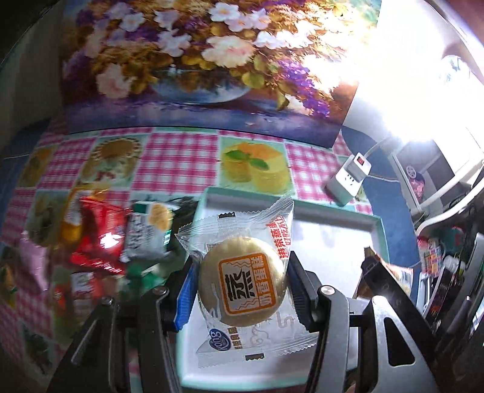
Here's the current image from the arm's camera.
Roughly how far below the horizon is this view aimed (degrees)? Roughly 58°
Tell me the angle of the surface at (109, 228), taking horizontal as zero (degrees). Roughly 43°
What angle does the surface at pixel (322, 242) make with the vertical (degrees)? Roughly 90°
